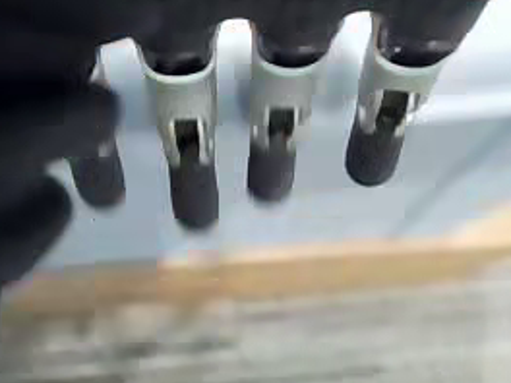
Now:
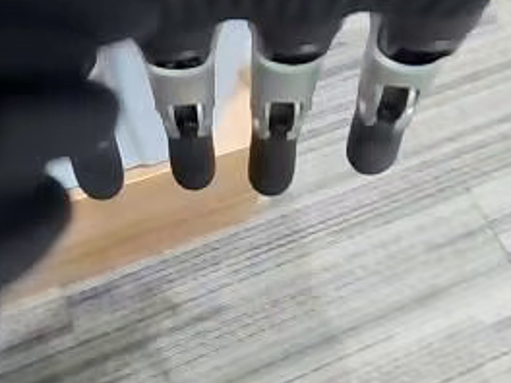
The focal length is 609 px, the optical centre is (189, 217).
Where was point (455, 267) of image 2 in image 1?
out of view
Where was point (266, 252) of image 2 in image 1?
[441, 324]
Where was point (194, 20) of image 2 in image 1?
on the gripper
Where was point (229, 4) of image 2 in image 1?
on the gripper
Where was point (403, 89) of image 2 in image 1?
on the gripper
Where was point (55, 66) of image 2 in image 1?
on the gripper
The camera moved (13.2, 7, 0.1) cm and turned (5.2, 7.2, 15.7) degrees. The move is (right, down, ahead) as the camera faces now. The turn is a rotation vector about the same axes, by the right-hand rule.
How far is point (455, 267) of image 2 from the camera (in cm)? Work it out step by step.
Match in image 1: out of view, so can't triangulate
Depth ≈ 68.1 cm
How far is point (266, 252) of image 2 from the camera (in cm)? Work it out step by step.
Match in image 1: (441, 324)
Lens distortion: small
Without the rotation = (441, 324) rotated by (-5.2, -7.2, -15.7) degrees = (385, 315)
Parallax in x = 385 - 266 = 119 px
Pixels from centre = 385 - 189 = 196 px
Depth = (focal length × move right - pixels from centre × move ahead) / parallax = (609 × 13.2 - 196 × 0.1) / 119 = (8038.8 - 19.6) / 119 = 8019.2 / 119 = 67.4 cm
